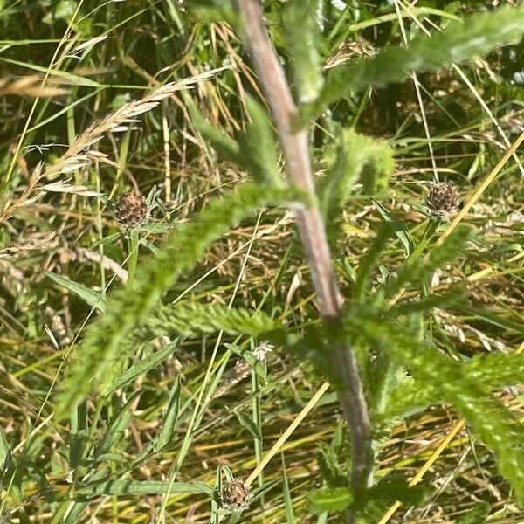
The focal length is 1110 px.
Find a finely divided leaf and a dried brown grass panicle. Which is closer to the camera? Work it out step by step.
Finely divided leaf: at (158, 283), depth ≈ 26.9 cm
Dried brown grass panicle: at (117, 123), depth ≈ 44.9 cm
Depths: 26.9 < 44.9
Closer: finely divided leaf
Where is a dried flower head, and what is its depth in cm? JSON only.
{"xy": [131, 209], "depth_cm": 44.2}
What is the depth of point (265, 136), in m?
0.288
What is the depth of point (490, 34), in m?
0.271
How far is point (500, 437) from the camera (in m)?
0.282
